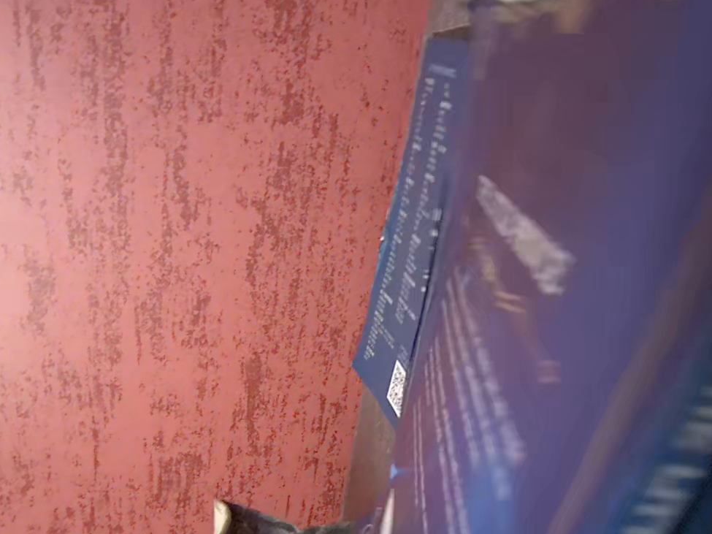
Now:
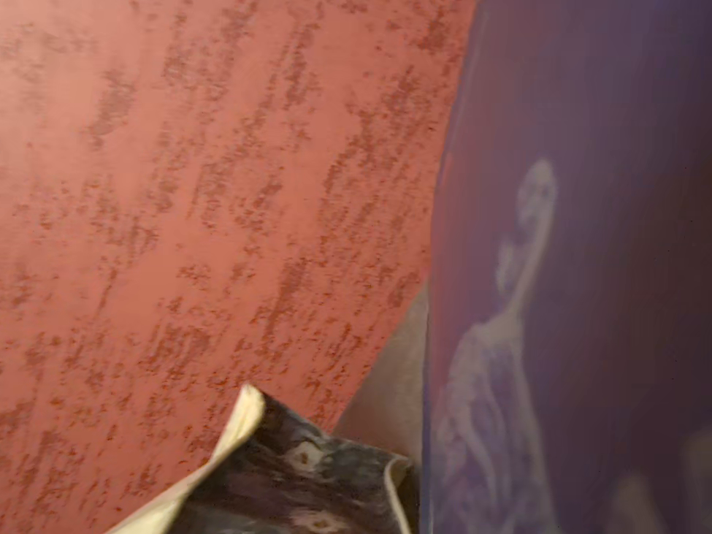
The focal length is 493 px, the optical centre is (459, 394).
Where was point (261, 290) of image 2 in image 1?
[229, 396]
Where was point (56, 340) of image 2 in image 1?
[69, 511]
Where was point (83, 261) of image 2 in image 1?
[66, 433]
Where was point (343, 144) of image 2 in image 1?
[249, 237]
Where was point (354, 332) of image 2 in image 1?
[330, 400]
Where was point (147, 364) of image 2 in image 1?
[154, 502]
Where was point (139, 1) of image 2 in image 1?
[28, 194]
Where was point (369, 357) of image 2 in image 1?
[353, 417]
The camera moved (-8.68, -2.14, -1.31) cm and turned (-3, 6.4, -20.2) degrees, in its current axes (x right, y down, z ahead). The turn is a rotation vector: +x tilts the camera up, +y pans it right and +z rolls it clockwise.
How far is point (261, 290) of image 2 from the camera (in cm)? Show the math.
In image 1: (229, 396)
Lens distortion: small
Corrected for the turn = (229, 396) rotated by (3, -6.4, 20.2) degrees = (177, 275)
Parallax in x = 177 − 261 = -84 px
Pixels from centre = 177 − 459 = -282 px
Depth = (focal length × move right − pixels from centre × move ahead) / parallax = (493 × (-8.68) − (-282) × (-1.31)) / (-84) = (-4279.24 − 369.42) / (-84) = -4648.66 / (-84) = 55.3 cm
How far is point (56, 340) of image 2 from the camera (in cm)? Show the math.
In image 1: (69, 511)
Lens distortion: small, but non-square pixels can throw off triangulation
Depth ≈ 52.2 cm
